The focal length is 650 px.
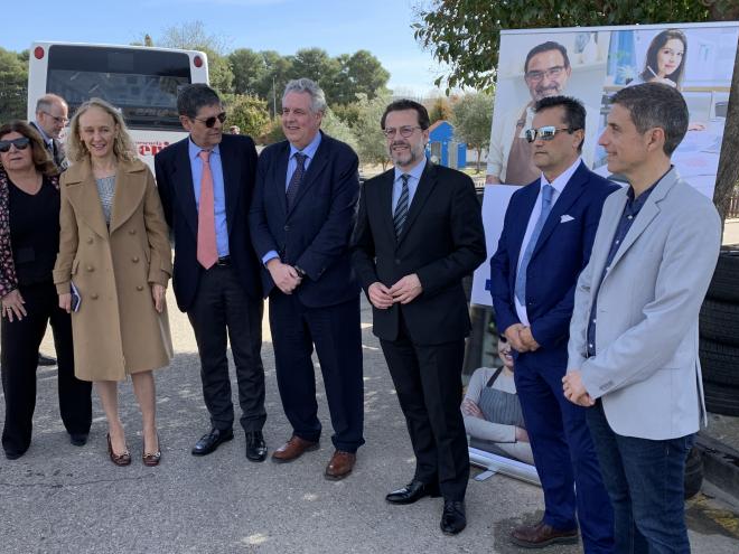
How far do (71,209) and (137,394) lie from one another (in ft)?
3.86

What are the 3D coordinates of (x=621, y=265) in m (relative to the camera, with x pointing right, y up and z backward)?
(0.80, 0.04, -2.12)

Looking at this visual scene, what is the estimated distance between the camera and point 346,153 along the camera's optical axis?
11.9 ft

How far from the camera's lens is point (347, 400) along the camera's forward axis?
376cm

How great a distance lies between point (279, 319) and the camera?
12.4 ft

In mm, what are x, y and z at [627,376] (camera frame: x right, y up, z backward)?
(800, -310, -2061)

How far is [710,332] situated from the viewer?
4.23 metres

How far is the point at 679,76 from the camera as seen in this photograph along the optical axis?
3297 mm

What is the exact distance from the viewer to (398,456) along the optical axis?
3989 millimetres

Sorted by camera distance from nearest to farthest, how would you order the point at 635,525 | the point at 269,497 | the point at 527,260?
1. the point at 635,525
2. the point at 527,260
3. the point at 269,497

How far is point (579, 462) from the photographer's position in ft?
8.83

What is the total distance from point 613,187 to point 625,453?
3.65 ft

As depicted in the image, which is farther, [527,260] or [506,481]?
[506,481]

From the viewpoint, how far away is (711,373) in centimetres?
427

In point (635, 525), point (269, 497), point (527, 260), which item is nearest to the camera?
point (635, 525)

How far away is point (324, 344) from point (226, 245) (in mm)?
819

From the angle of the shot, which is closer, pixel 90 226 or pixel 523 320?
pixel 523 320

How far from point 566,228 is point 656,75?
121cm

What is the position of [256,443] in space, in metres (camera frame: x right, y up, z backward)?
(-0.69, -1.02, -3.93)

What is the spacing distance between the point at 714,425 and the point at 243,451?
2942 mm

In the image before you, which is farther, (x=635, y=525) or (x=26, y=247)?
(x=26, y=247)

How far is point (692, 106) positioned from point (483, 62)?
2.78 metres

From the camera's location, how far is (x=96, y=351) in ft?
11.8
